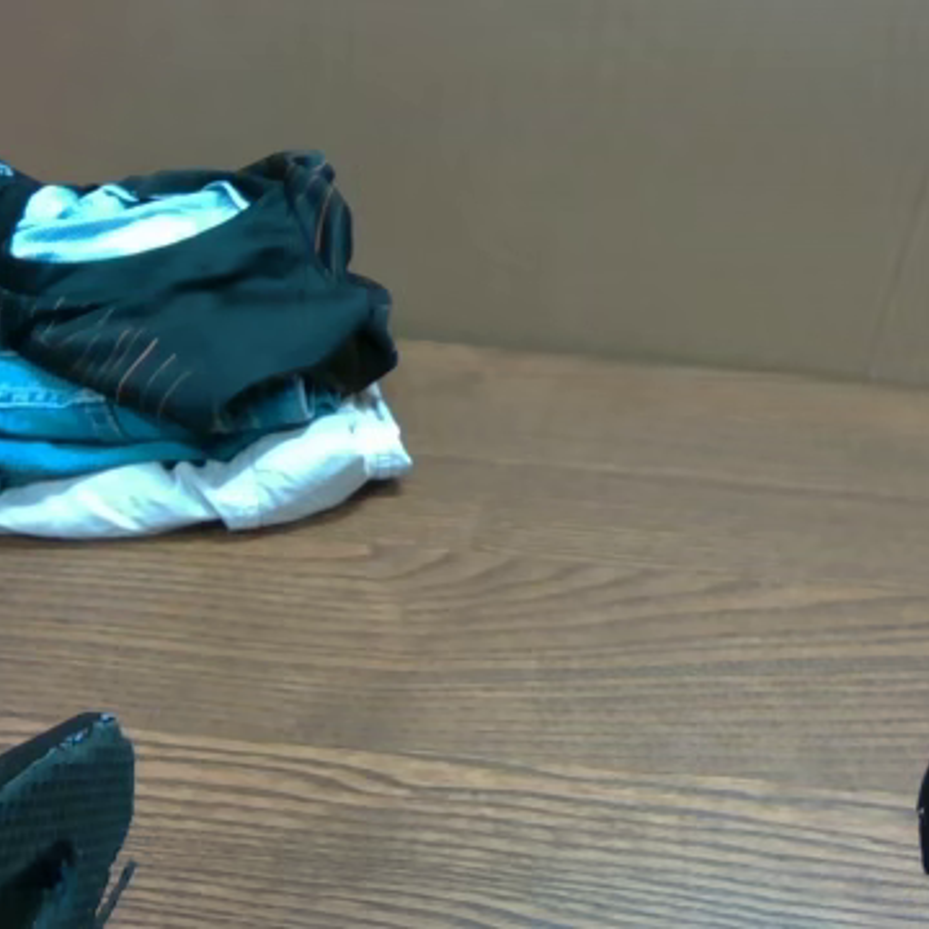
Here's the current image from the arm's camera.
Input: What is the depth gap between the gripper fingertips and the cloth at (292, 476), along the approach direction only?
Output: 11.0 inches.
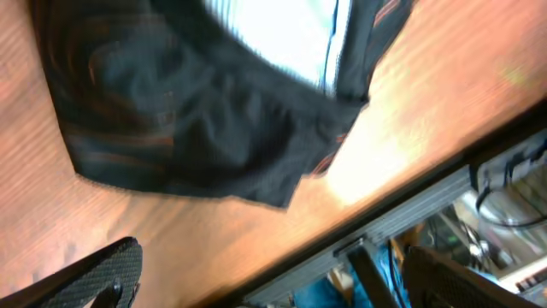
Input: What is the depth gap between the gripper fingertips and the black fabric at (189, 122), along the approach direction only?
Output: 3.6 inches.
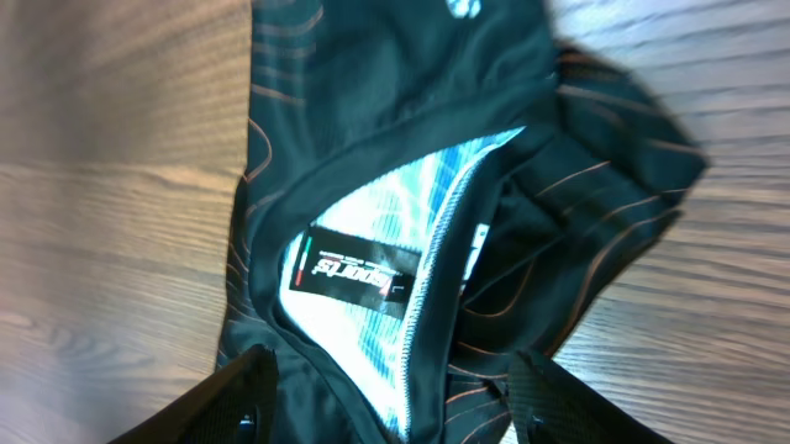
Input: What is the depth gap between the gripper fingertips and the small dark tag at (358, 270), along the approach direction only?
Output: 3.4 inches.
